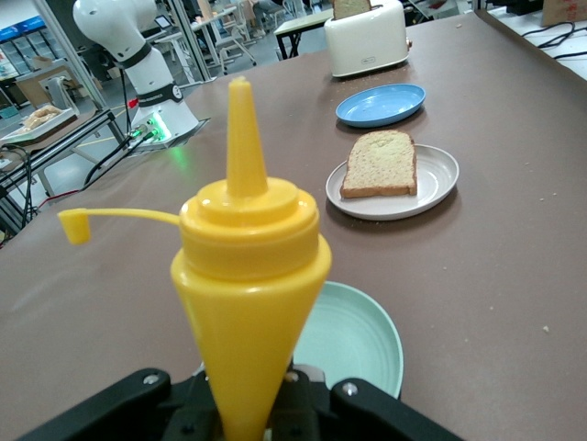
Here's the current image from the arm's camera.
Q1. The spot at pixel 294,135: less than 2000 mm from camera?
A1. yes

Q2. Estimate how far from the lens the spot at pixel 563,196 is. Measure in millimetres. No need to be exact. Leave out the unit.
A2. 445

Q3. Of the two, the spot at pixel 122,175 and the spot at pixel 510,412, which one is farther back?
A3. spot at pixel 122,175

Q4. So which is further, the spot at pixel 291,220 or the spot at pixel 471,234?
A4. spot at pixel 471,234

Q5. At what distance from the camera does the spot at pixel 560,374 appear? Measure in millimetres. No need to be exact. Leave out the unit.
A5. 286

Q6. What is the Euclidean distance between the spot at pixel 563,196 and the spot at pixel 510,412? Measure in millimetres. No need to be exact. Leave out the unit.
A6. 302

